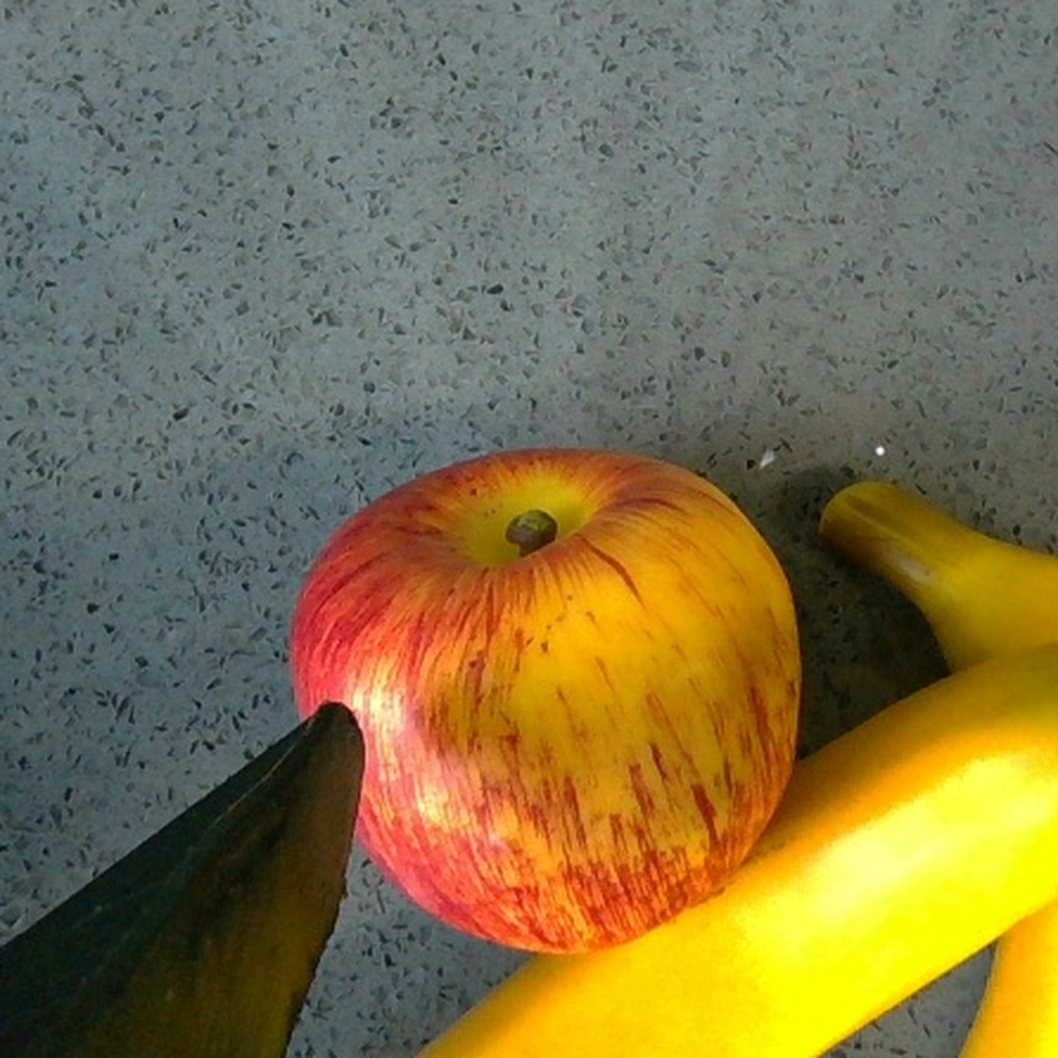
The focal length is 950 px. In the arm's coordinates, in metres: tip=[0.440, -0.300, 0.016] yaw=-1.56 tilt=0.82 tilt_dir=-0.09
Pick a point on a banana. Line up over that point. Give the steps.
Banana: at (954, 812)
Going straight down, the gripper lands at: (707, 749)
Offset right in the image ≈ 0.040 m
Offset up in the image ≈ -0.006 m
Image right, in the arm's axes = (cos(yaw), sin(yaw)) = (cos(-1.56), sin(-1.56)) = (0.011, -1.000)
Image up, in the arm's axes = (-sin(yaw), cos(yaw)) = (1.000, 0.011)
Move = offset right × image right + offset up × image up = 0.040 × (0.011, -1.000) + (-0.006) × (1.000, 0.011) = (-0.006, -0.040) m
New position = tip + move = (0.440, -0.300) + (-0.006, -0.040) = (0.434, -0.340) m
Length of the move = √((-0.006)² + (-0.040)²) = 0.040 m
Lined up already (within 0.02 m)? 0.040 ≥ 0.02, so no
